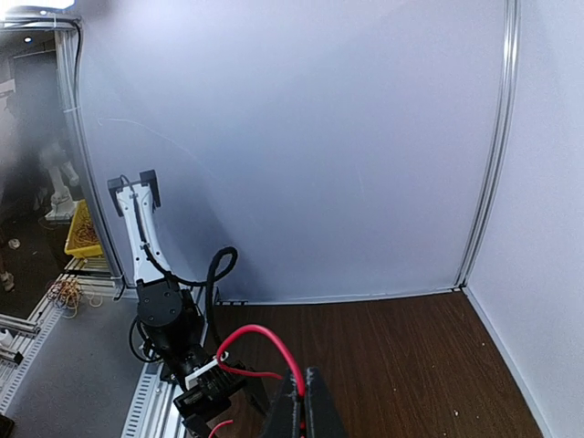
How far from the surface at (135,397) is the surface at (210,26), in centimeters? 76.9 centimeters
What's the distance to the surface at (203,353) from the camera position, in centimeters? 36.6 centimeters
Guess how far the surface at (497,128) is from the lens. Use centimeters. 61.8 centimeters
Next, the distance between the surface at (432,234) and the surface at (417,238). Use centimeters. 4.3 centimeters
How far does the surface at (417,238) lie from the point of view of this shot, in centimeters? 77.3 centimeters
